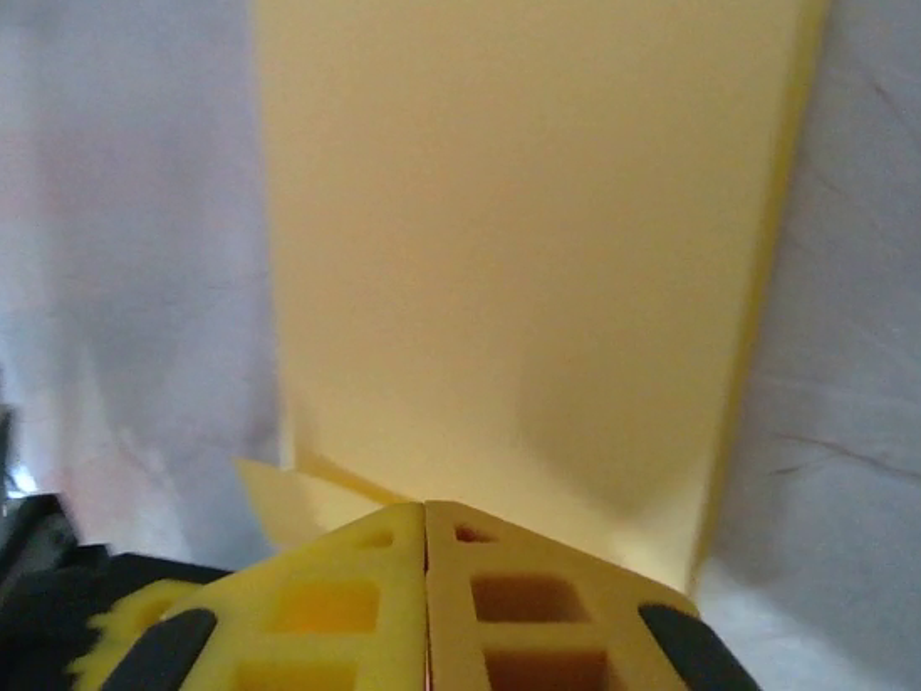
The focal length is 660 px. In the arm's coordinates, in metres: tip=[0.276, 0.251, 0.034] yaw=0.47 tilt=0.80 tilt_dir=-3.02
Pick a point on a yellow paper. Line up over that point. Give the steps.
Yellow paper: pixel (529, 133)
Going straight down, the gripper lands at: (526, 478)
Offset right in the image ≈ 0.002 m
Offset up in the image ≈ 0.056 m
Image right, in the arm's axes = (cos(yaw), sin(yaw)) = (cos(0.47), sin(0.47)) = (0.892, 0.453)
Image up, in the arm's axes = (-sin(yaw), cos(yaw)) = (-0.453, 0.892)
Move = offset right · image right + offset up · image up = 0.002 · (0.892, 0.453) + 0.056 · (-0.453, 0.892) = (-0.024, 0.051) m
Target = tip + move = (0.276, 0.251) + (-0.024, 0.051) = (0.252, 0.302) m
Length of the move = √((-0.024)² + 0.051²) = 0.056 m
Lined up to begin with (within 0.02 m)? 0.056 ≥ 0.02, so no
